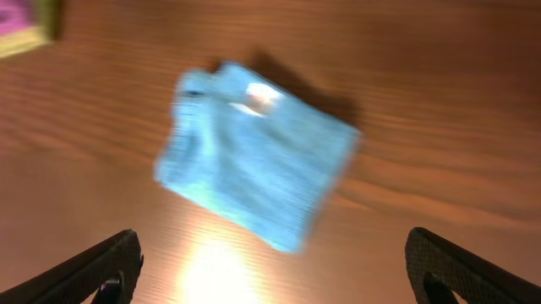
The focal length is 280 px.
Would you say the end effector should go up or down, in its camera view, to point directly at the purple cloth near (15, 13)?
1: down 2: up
2: up
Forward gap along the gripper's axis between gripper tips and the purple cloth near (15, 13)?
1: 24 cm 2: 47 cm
1: 24 cm
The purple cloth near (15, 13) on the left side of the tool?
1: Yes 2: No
1: Yes
